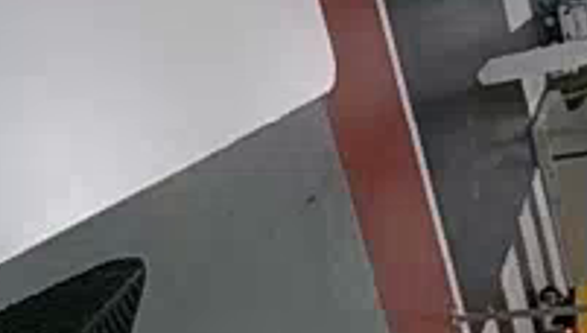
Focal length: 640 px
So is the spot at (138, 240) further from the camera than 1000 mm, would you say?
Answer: Yes
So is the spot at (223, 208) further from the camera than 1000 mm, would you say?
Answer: Yes
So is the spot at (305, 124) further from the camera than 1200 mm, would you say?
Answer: Yes
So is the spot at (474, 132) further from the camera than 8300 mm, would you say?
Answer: No
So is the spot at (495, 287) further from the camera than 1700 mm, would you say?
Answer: Yes
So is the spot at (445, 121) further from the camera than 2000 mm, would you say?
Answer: Yes
